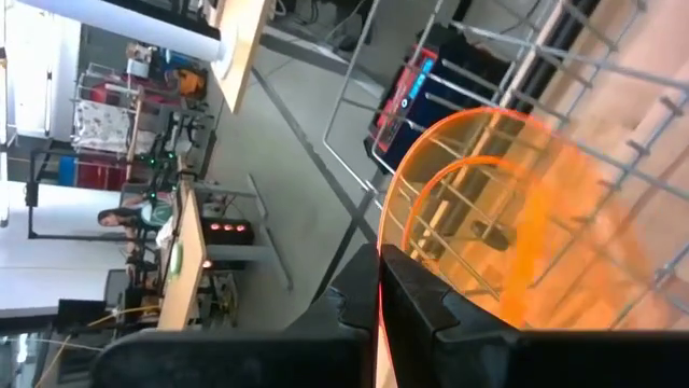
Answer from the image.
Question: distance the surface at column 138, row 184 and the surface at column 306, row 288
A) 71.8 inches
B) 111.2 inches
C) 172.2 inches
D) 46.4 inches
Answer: A

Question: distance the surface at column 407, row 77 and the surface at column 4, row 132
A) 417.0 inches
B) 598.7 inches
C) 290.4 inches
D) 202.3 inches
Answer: D

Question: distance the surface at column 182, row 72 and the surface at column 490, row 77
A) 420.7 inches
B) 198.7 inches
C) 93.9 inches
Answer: B

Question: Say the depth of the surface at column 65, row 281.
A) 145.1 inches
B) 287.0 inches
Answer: A

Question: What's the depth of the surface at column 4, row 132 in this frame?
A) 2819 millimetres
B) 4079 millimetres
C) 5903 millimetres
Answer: B

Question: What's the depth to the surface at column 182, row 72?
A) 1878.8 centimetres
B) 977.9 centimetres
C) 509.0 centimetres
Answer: C

